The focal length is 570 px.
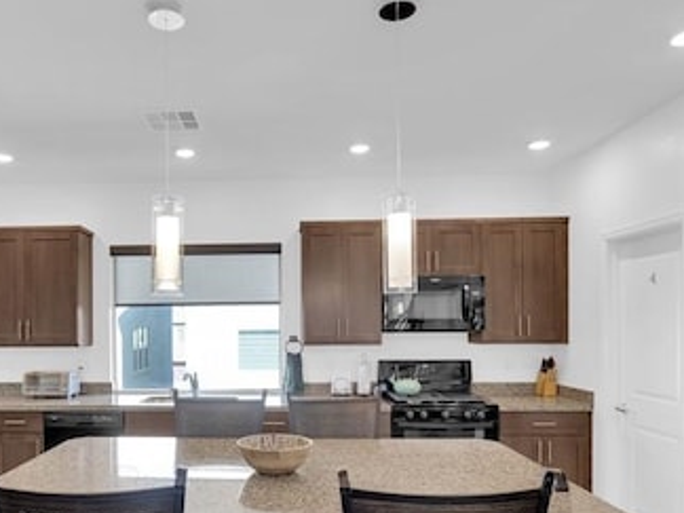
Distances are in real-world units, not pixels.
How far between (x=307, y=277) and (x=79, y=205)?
7.02 feet

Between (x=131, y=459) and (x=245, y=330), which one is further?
(x=245, y=330)

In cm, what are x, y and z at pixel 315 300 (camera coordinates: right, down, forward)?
(-25, 39, 478)

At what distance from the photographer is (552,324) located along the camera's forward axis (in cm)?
491

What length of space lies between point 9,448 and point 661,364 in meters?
4.55

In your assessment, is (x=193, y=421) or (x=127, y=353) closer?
(x=193, y=421)

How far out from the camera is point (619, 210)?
169 inches

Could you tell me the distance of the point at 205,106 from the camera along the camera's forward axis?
3395 millimetres

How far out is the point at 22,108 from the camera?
10.7 feet

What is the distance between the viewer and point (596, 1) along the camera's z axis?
263 centimetres

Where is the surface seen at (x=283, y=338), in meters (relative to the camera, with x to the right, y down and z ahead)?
(-0.54, 0.74, 5.01)

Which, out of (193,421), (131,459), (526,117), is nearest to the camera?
(131,459)

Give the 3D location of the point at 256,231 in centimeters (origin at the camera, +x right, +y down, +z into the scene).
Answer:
(-78, -20, 507)

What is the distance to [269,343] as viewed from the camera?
5.04 metres

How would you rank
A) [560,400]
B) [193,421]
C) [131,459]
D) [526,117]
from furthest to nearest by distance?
[560,400], [526,117], [193,421], [131,459]

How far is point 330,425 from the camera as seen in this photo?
290cm

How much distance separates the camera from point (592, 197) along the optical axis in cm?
466

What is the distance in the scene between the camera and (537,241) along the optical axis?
16.4ft

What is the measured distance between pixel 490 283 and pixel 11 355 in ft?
13.6

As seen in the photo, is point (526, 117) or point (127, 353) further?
point (127, 353)

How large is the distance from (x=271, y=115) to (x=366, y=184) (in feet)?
5.71

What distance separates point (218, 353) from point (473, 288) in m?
2.24

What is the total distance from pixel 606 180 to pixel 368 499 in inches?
152
